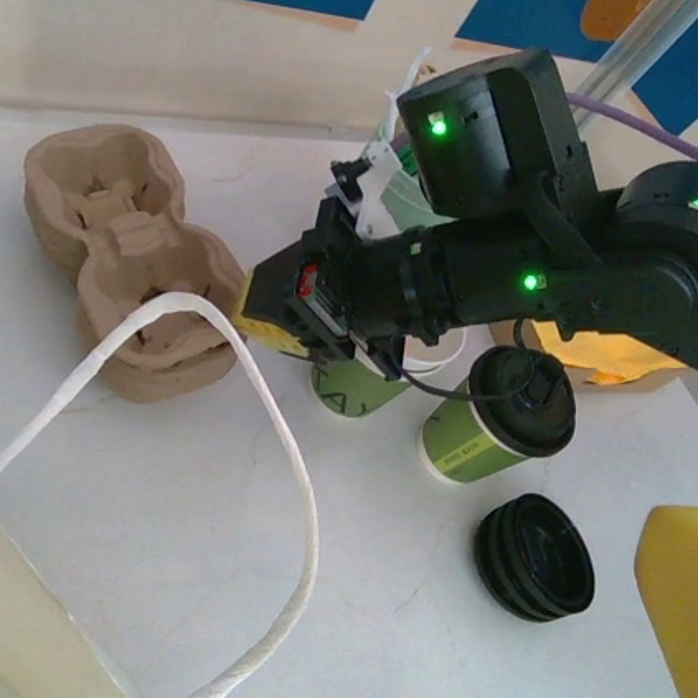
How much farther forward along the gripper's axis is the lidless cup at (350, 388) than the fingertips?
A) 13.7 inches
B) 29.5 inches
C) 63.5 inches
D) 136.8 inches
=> A
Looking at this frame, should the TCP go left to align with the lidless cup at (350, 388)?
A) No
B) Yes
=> A
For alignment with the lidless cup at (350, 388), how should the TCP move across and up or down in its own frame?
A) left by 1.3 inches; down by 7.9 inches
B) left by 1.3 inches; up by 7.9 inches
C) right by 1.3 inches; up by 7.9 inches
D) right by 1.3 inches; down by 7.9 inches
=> D
